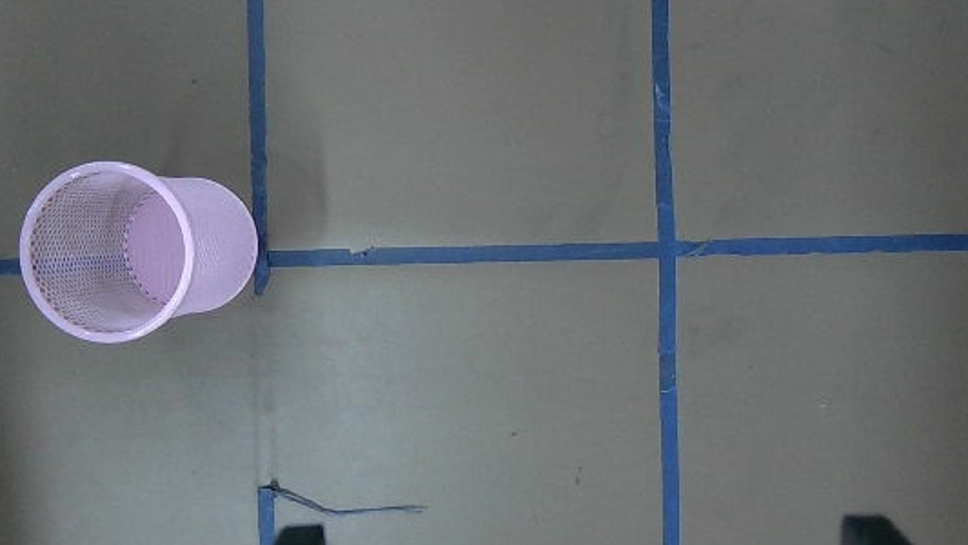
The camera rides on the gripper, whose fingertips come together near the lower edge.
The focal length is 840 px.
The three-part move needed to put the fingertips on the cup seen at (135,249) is 246 millimetres left, 13 millimetres up and 353 millimetres forward.
